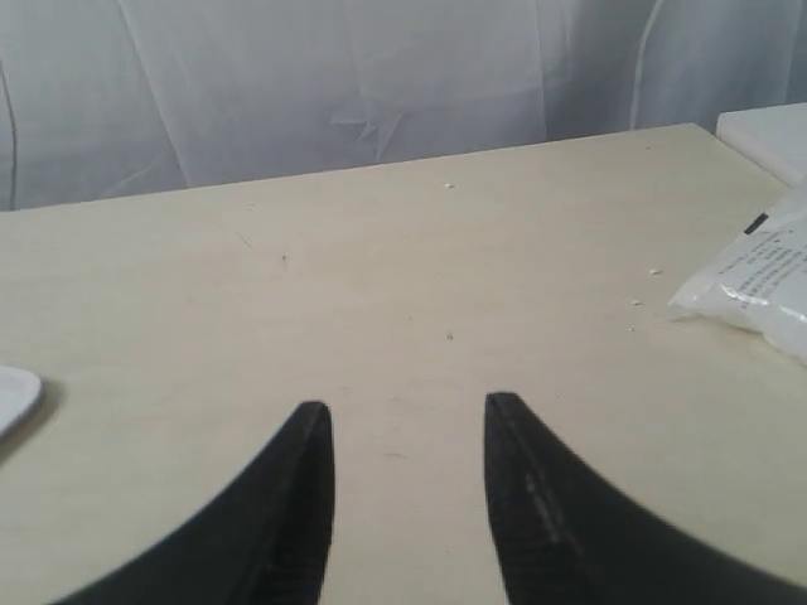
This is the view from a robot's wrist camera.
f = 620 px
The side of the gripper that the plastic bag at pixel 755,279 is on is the right.
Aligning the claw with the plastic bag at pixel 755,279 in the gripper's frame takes 21.2 cm to the right and 5.9 cm down.
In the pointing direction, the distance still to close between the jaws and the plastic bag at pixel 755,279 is 24.6 cm.
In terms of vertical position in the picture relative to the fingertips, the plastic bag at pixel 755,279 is further up.
